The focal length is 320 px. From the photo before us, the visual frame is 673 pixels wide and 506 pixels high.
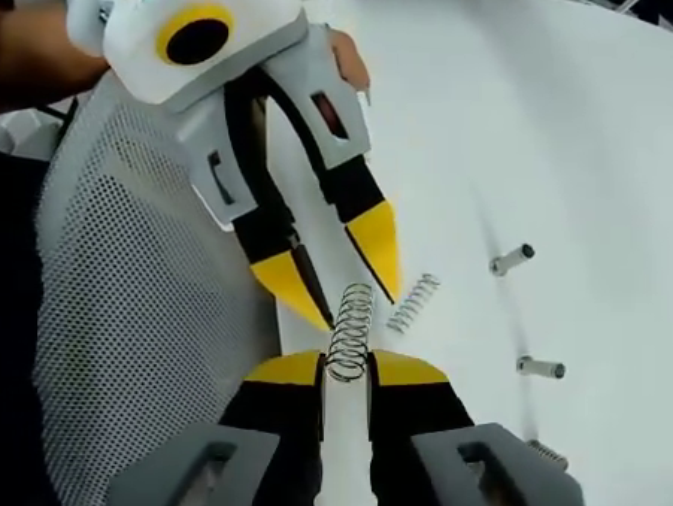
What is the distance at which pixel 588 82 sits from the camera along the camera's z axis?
0.286 metres

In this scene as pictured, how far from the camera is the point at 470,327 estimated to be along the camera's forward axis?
24.0 centimetres

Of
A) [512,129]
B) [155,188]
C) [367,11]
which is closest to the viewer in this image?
[155,188]

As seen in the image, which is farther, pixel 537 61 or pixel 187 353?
pixel 537 61

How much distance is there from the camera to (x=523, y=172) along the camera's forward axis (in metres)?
0.267

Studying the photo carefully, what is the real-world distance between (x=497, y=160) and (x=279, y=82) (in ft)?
0.787

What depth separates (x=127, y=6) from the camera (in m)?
0.057

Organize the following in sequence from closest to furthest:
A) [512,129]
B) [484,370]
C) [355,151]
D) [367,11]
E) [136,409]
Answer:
1. [355,151]
2. [136,409]
3. [484,370]
4. [512,129]
5. [367,11]

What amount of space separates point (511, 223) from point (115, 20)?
0.305 metres

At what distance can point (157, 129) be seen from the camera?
7.41 inches

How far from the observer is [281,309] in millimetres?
260

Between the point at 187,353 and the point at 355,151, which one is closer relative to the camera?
the point at 355,151

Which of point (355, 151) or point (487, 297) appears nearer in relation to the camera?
point (355, 151)

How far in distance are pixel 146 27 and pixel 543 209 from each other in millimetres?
322

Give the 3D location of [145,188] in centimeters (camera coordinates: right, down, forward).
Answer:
(-13.0, -4.0, 18.4)

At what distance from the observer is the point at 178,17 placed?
6.8 cm

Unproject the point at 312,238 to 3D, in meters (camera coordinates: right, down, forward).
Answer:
(-0.021, -0.013, 0.273)

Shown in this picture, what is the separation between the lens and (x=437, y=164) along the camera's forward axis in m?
0.278

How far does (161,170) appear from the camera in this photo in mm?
195

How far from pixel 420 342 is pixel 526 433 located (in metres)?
0.138

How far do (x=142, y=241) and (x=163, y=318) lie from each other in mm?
55

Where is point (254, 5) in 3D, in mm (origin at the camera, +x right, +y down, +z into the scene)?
(-28, -82, 79)

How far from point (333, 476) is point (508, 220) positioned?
0.893 ft
